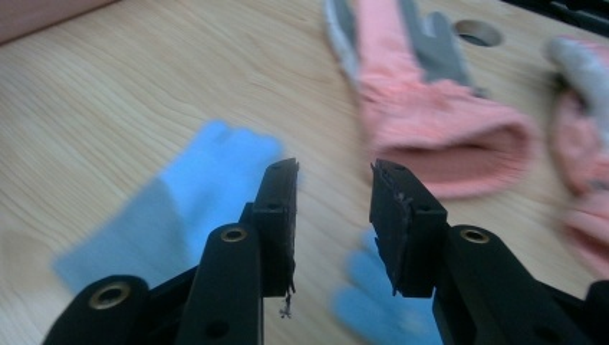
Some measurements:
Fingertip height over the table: 2.8 inches
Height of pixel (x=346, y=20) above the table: 1.1 inches
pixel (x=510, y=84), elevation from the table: 0.0 inches
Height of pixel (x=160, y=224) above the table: 0.6 inches
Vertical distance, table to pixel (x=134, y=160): 0.0 inches
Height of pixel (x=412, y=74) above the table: 1.5 inches
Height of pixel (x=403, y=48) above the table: 1.7 inches
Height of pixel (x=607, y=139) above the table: 1.4 inches
